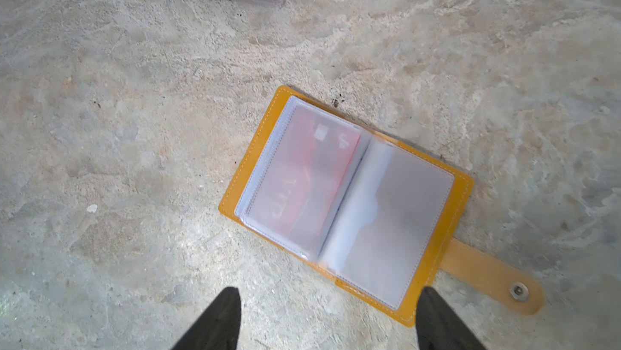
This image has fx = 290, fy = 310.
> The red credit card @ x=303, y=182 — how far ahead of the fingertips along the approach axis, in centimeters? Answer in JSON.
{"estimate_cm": 11}
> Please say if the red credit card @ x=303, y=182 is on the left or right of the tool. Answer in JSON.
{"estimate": "left"}
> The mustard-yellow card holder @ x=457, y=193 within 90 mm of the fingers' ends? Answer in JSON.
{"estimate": false}
